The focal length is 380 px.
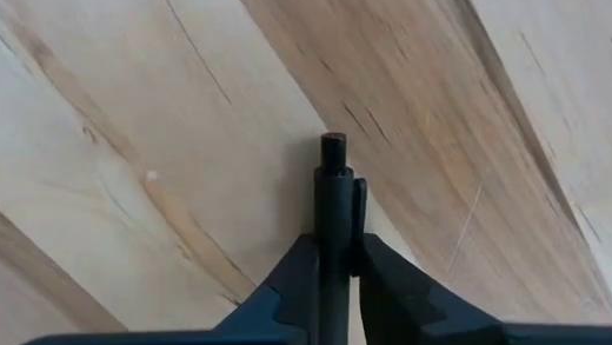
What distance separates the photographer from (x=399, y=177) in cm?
10.3

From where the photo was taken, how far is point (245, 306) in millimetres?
66

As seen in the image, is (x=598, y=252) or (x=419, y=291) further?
(x=598, y=252)

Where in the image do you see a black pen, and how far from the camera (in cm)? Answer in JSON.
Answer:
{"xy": [332, 198], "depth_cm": 9.6}

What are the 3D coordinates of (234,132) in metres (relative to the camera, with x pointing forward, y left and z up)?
(0.097, 0.018, 0.010)

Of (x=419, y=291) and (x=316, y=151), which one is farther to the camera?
(x=316, y=151)

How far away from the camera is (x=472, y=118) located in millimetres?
98

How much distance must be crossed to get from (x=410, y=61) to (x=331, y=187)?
0.118 ft

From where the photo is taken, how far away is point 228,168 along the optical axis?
100 mm

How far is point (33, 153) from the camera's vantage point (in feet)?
0.318

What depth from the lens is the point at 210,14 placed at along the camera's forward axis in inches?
3.47

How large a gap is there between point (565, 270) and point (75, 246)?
0.144m

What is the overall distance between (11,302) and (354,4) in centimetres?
12.8

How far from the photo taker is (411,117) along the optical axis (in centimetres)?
9.8

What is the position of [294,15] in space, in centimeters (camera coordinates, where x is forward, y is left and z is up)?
(8.9, 0.3, 3.6)

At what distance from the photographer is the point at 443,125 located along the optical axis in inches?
3.88

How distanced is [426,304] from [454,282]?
0.055 metres

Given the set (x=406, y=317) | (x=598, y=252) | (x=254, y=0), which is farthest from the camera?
(x=598, y=252)
